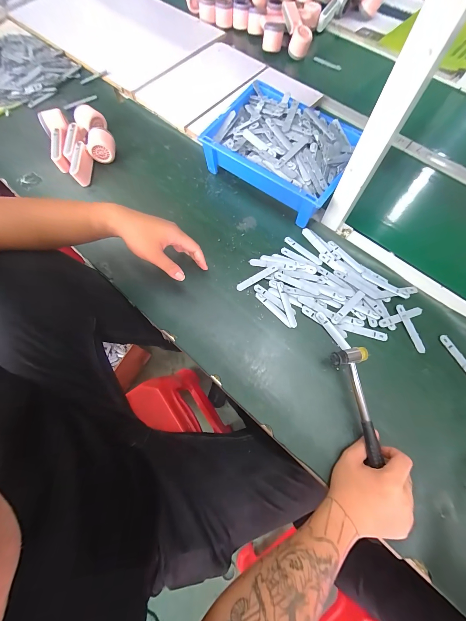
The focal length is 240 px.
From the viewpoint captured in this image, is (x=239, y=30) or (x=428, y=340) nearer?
(x=428, y=340)

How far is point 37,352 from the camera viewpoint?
39.2 centimetres

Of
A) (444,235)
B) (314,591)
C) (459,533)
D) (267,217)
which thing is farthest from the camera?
(444,235)

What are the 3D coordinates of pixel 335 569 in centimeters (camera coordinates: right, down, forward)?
(12.7, 32.0, 29.8)

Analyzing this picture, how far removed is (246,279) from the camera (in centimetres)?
49.5

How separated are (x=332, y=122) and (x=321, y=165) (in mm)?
107

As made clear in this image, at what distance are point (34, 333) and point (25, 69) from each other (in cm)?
90.0

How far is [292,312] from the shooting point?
18.64 inches

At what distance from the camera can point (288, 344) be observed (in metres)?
0.45

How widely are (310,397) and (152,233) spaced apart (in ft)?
1.26

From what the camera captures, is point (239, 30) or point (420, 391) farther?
point (239, 30)

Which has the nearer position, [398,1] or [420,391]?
[420,391]

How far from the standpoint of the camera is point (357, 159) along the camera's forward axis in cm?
39.1

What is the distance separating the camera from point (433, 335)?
451 mm

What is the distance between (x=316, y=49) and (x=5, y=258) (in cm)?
112.6

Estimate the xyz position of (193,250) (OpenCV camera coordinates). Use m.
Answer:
(-0.072, -0.108, 0.436)

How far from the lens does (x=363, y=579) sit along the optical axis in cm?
51.3

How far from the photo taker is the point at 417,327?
45.7cm

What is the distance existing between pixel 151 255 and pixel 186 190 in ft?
0.93

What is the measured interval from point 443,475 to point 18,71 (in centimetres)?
142.2

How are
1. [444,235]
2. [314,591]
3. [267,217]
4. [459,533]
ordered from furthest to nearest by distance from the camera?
[444,235] → [267,217] → [459,533] → [314,591]

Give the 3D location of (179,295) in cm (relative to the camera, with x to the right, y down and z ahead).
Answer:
(-10.7, -3.0, 48.3)

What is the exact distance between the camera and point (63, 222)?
0.36 metres
